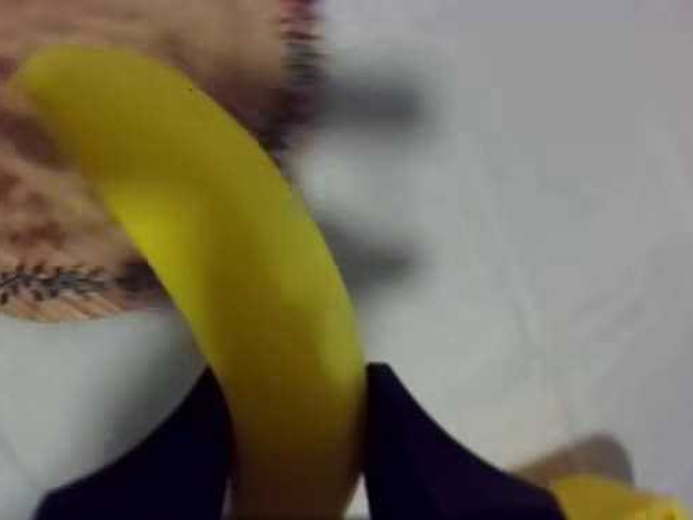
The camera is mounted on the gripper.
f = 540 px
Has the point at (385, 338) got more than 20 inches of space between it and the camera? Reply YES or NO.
NO
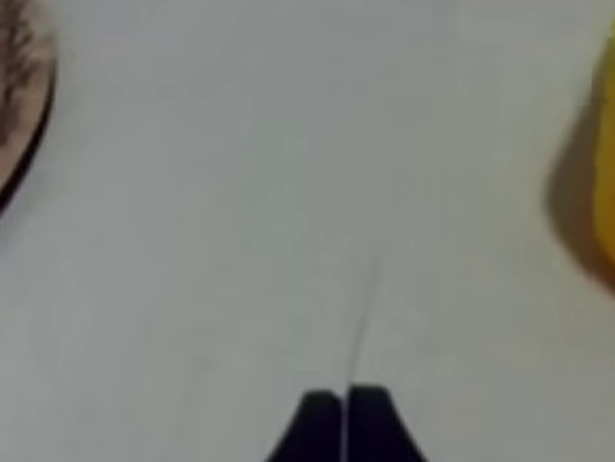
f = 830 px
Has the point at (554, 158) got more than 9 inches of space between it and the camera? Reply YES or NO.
YES
